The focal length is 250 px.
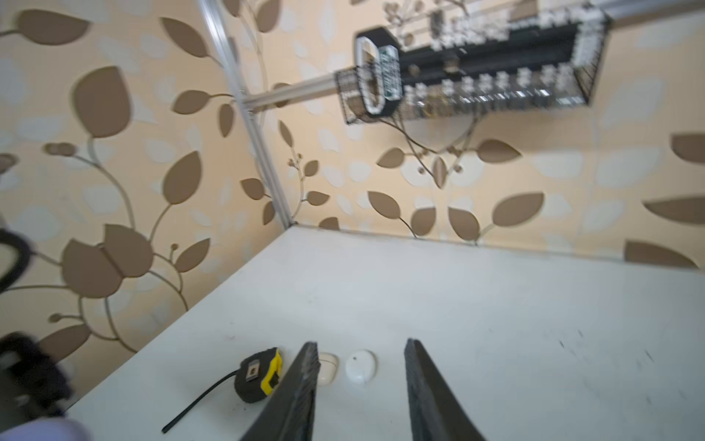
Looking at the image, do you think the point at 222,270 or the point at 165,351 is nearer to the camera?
the point at 165,351

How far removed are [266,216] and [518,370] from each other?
0.831 m

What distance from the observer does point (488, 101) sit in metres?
0.363

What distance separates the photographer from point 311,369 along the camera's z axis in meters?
0.081

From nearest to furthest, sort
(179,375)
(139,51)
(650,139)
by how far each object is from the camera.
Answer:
(650,139) → (179,375) → (139,51)

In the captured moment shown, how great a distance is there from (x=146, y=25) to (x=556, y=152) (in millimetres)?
961

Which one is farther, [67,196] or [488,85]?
[67,196]

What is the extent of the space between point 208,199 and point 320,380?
0.597 m

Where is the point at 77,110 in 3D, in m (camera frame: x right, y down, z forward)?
(-0.585, -0.199, 0.510)

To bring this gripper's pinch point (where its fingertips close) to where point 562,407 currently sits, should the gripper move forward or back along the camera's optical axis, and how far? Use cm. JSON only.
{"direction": "forward", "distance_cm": 22.0}

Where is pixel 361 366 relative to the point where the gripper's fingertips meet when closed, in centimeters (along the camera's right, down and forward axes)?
(0.1, 17.6, 30.1)

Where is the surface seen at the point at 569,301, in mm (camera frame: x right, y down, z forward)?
(365, 144, 437)

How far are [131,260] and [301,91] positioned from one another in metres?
0.574

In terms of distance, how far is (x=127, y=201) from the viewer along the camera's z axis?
58.2 cm

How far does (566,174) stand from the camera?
49.2 cm

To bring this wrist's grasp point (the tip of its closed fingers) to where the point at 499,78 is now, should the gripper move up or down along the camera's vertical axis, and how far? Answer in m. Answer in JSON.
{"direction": "up", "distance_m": 0.226}

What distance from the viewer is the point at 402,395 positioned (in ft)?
1.199

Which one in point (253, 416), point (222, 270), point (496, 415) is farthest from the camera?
point (222, 270)

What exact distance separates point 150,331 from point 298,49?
780mm

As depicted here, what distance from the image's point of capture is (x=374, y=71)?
0.419 m

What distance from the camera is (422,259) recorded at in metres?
0.616

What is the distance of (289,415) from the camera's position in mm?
61

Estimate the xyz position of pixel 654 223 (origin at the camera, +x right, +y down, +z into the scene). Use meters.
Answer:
(0.543, 0.016, 0.460)

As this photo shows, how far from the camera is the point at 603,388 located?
1.055 feet

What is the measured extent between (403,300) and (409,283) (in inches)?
1.95

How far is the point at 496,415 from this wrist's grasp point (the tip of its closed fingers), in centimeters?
34.8

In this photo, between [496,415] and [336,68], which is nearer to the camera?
[496,415]
